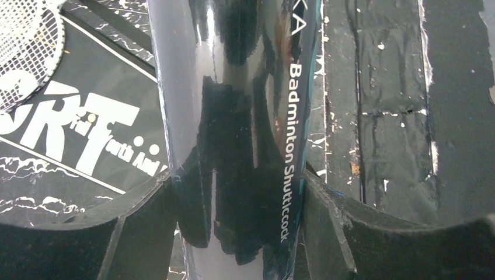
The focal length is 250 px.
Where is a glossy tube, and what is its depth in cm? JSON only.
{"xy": [234, 45], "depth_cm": 7.8}
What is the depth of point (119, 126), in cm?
32.3
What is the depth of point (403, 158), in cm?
25.1
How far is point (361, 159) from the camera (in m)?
0.26
